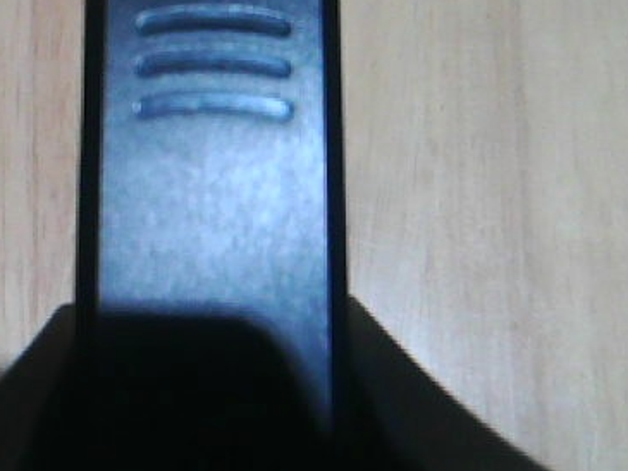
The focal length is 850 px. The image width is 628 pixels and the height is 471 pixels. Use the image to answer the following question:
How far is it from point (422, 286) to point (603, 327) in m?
0.036

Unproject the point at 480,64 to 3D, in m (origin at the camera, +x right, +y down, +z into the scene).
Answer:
(0.037, -0.038, 0.195)

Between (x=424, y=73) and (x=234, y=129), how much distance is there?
0.111 metres

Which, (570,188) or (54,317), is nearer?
(54,317)

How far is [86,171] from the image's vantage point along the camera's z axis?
8.9 cm

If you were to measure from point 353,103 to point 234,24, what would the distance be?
3.96 inches

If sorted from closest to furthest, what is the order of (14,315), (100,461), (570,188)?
(100,461)
(14,315)
(570,188)

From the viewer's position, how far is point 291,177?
0.089 meters

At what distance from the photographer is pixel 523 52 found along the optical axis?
19.7 centimetres

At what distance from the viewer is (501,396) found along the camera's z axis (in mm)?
179

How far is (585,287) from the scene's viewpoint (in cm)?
18.6

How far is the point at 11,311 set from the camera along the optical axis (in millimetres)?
169

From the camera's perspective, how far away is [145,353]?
8.4 cm

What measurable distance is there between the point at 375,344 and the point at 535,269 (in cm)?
9.0

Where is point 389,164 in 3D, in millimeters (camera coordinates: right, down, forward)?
(16, -15, 187)

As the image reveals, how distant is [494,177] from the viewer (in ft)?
0.619

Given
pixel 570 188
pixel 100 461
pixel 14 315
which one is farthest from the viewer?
pixel 570 188

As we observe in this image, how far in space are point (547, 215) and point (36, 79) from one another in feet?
0.372

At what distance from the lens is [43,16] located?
185mm

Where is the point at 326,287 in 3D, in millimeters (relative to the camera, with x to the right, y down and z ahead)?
(1, 5, 88)

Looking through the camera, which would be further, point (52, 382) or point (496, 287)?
point (496, 287)

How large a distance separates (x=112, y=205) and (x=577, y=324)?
12.3 cm

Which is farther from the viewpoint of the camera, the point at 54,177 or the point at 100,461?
the point at 54,177
